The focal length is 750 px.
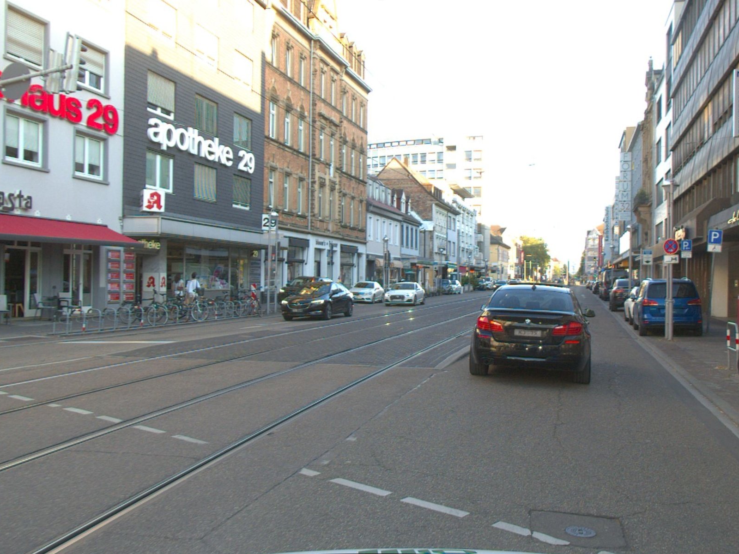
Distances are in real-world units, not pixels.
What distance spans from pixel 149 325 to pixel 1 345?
7007 mm

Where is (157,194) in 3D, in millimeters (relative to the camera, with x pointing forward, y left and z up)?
(29261, 8299, 3098)

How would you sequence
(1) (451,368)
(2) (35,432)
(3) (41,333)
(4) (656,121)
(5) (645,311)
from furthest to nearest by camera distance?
1. (4) (656,121)
2. (5) (645,311)
3. (3) (41,333)
4. (1) (451,368)
5. (2) (35,432)

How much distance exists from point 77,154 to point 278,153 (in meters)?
18.1

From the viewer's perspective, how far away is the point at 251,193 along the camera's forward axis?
40.2 m

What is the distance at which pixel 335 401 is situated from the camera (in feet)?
30.7

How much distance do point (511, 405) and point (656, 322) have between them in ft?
49.1

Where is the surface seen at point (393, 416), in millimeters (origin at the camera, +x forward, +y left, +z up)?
(8333, -271, -1489)

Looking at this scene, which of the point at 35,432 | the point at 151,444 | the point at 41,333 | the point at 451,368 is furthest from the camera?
the point at 41,333

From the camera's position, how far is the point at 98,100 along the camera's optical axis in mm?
27432

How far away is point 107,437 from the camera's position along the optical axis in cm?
709

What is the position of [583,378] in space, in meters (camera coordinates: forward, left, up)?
(11.17, -3.21, -1.45)

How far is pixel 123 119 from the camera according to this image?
29.0m

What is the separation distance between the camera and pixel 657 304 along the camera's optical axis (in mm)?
22678

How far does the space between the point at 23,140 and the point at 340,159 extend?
31863 mm

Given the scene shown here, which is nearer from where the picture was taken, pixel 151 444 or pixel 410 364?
pixel 151 444

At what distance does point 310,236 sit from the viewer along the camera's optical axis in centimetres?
4889

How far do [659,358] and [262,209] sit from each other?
93.2 ft

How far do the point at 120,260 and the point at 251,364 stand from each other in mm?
17742

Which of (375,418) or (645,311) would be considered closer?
(375,418)

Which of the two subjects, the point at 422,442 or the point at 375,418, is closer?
the point at 422,442

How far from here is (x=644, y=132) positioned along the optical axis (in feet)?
228

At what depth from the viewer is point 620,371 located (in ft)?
44.3
